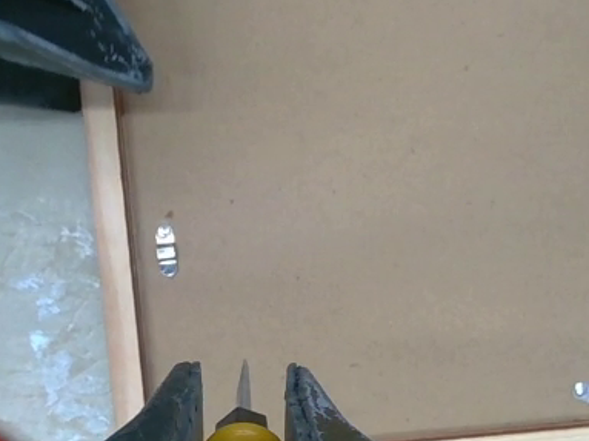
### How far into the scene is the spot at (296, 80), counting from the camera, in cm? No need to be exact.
30 cm

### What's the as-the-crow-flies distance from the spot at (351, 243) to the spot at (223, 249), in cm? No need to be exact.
6 cm

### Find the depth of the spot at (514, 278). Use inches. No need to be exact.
12 in

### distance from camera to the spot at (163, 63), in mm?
302 mm

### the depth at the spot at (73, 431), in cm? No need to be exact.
30 cm

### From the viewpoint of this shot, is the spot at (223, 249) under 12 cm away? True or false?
false

